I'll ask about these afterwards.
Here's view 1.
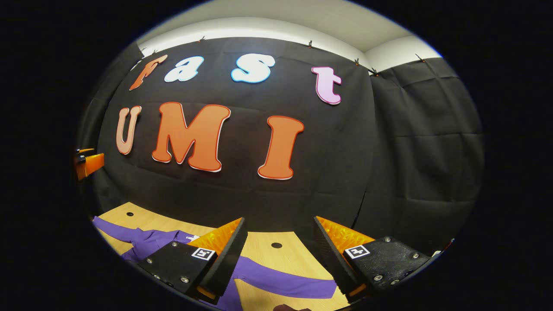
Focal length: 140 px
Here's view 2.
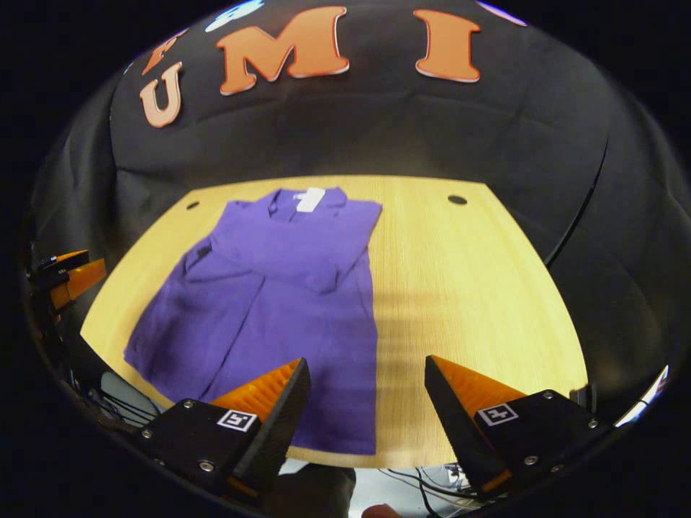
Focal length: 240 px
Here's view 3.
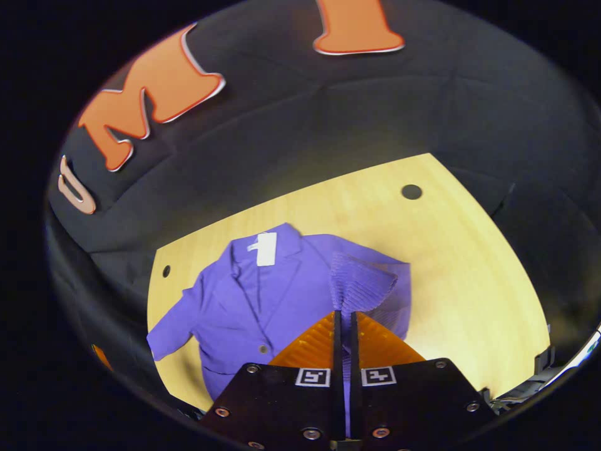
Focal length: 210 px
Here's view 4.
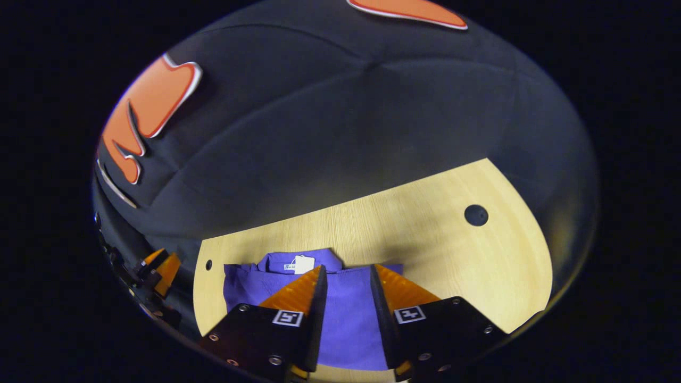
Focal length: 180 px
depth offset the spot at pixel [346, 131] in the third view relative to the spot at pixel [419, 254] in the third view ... 0.061m
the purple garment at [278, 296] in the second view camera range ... 0.313m
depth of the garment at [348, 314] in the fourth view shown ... 0.222m
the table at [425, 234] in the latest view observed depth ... 0.286m
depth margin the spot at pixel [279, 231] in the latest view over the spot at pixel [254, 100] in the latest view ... 0.283m
